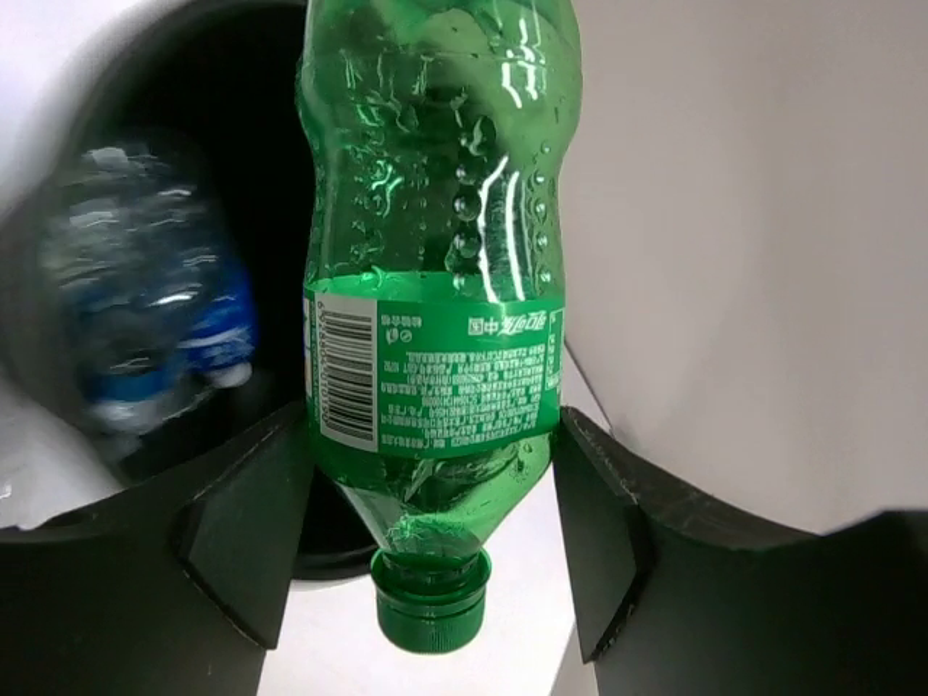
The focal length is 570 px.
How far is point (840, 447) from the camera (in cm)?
72.6
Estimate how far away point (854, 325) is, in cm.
57.0
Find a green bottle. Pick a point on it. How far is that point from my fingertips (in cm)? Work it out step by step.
Where the fingertips would meet: pixel (432, 417), depth ≈ 14.9 cm
Green bottle: pixel (440, 105), depth ≈ 9.7 cm
Forward = object depth − fingertip depth = 9.7 − 14.9 = -5.2 cm
Right of the fingertips ≈ 0.3 cm
Down from the fingertips ≈ -5.9 cm
Total distance = √(forward² + right² + down²) = √((-5.2)² + 0.3² + (-5.9)²) = 7.9 cm
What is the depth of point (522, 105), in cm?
10.0
